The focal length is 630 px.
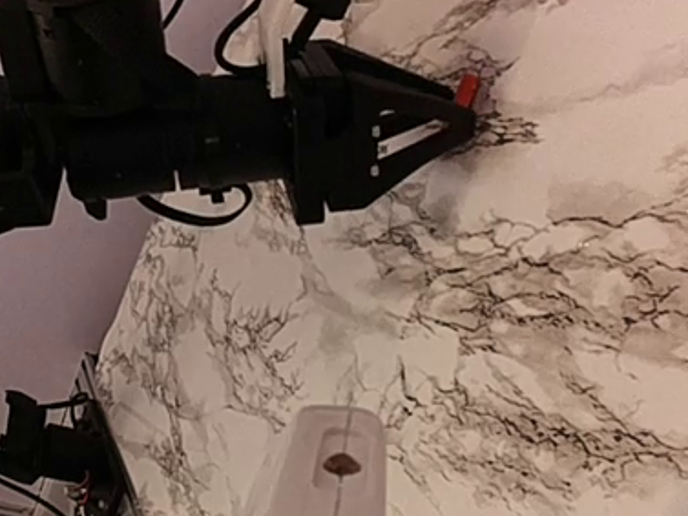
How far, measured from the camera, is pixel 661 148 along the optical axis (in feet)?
0.780

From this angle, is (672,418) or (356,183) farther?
(356,183)

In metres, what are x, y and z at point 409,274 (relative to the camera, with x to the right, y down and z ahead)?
(0.036, 0.009, 0.344)

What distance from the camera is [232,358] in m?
0.476

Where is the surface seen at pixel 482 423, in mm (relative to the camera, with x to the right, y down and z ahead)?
(63, 73, 270)

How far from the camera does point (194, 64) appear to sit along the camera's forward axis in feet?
2.622

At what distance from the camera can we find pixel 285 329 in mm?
428

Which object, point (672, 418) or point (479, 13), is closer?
point (672, 418)

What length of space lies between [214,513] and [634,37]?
15.77 inches

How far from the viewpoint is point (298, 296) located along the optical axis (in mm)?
427

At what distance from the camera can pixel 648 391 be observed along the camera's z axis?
0.212 m

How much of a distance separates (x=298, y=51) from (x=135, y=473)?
0.442 metres

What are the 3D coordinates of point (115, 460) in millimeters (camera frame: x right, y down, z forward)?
(-234, 212, 601)

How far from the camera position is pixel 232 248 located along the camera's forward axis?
0.540m

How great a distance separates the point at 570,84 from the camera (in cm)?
28.9

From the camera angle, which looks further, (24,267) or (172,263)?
(24,267)

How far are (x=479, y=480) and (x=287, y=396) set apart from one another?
0.554 feet

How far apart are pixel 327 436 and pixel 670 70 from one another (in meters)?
0.236

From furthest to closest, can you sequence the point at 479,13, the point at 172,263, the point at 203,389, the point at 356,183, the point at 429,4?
the point at 172,263, the point at 203,389, the point at 429,4, the point at 479,13, the point at 356,183

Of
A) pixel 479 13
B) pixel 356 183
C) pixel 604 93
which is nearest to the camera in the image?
pixel 604 93

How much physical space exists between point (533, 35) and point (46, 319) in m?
0.714

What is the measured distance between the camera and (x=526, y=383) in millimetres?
259

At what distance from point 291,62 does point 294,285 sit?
0.185m
